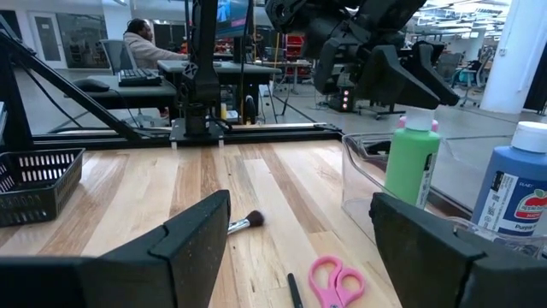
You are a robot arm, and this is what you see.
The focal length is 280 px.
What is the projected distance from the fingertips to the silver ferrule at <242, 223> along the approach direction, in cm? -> That'd be 21.1 centimetres.
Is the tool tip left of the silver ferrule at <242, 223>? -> No.
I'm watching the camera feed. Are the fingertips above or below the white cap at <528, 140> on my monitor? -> In the photo, the fingertips are below the white cap at <528, 140>.
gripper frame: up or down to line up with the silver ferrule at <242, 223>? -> You'd move down.
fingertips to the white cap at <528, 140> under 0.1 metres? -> No.
